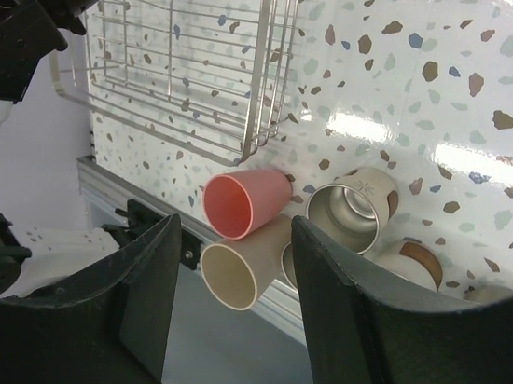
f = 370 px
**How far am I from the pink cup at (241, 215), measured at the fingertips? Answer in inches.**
Around 12.5 inches, I'd say.

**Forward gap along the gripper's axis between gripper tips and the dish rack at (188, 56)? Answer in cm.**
40.3 centimeters forward.

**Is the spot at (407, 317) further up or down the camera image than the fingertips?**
The spot at (407, 317) is further down in the camera image.

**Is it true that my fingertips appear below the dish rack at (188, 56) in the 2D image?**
Yes.

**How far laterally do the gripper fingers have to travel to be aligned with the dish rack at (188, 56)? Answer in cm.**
Should be 7.3 centimeters left.

